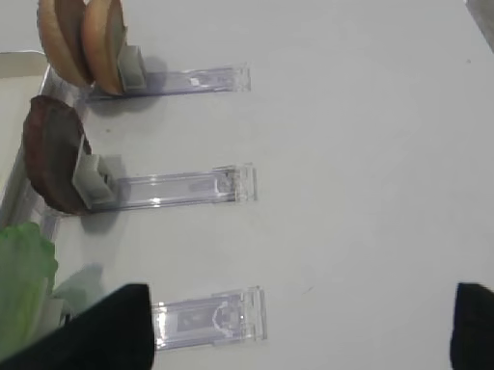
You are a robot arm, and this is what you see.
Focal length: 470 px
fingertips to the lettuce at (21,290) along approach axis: 147 mm
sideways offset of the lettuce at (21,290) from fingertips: left 169 mm
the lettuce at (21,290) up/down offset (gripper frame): down 79 mm
